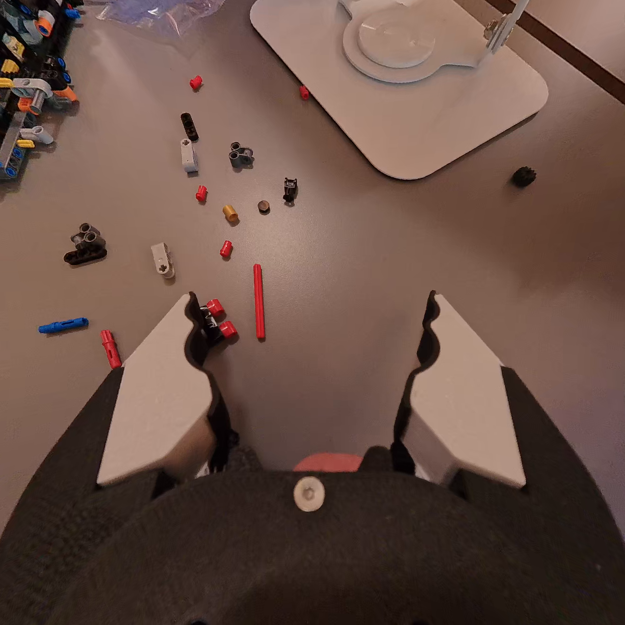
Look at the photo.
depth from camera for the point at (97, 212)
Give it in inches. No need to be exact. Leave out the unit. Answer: 7
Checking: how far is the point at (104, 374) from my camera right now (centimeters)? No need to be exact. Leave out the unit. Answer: 15
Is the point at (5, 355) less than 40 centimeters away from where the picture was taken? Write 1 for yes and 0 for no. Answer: 1
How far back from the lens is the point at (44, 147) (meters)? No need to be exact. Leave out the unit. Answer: 0.19
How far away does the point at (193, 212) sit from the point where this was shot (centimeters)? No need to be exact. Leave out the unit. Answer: 18
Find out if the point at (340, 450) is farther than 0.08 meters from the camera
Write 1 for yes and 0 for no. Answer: 1
